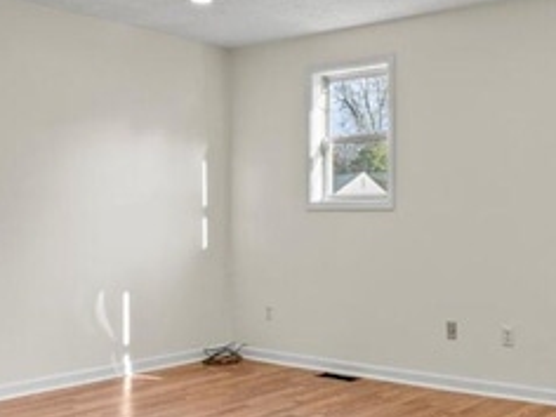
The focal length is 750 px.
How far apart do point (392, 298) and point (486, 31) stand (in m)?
1.94

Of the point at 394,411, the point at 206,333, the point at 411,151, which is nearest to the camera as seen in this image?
the point at 394,411

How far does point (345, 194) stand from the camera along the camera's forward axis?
5746 millimetres

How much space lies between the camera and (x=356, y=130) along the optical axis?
5664 mm

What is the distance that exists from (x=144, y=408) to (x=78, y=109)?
213cm

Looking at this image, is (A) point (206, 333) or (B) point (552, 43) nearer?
(B) point (552, 43)

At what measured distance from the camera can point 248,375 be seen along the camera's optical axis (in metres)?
5.54

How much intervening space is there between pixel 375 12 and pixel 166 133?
75.2 inches

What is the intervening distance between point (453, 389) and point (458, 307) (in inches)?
21.5

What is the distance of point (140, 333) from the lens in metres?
5.78

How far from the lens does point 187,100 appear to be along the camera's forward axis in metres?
6.14

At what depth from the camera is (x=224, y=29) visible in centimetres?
577

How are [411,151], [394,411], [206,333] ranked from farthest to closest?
[206,333], [411,151], [394,411]

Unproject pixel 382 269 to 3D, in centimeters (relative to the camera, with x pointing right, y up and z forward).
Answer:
(77, -44, 531)

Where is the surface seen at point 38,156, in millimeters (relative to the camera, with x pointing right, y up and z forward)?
(-1535, 340, 5254)

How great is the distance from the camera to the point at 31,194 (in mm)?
5221

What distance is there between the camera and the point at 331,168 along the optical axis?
5.88m

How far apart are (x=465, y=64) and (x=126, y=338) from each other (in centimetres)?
313

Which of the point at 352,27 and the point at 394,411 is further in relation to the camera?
the point at 352,27

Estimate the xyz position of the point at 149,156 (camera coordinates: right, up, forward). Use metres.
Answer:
(-0.93, 0.39, 5.88)

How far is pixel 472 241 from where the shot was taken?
480 cm

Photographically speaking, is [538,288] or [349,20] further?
[349,20]

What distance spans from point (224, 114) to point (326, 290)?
70.2 inches
